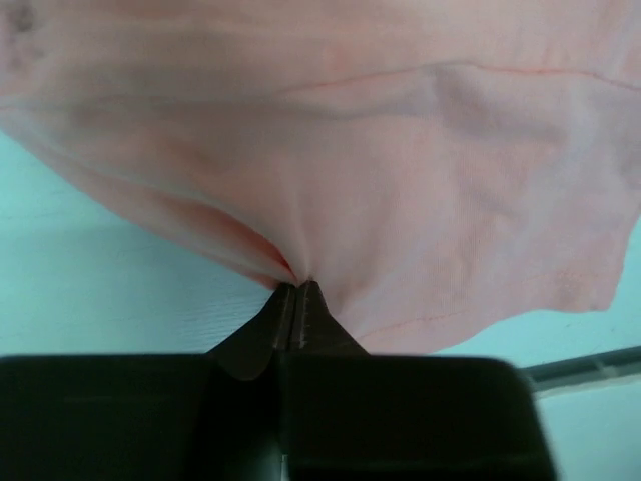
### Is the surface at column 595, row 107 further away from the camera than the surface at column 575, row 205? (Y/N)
N.

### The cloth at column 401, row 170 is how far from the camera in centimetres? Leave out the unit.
13.2

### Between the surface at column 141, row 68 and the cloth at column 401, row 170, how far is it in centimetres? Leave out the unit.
8.3

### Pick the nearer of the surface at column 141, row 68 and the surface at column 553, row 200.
surface at column 141, row 68

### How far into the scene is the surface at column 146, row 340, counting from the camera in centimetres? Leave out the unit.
15.0

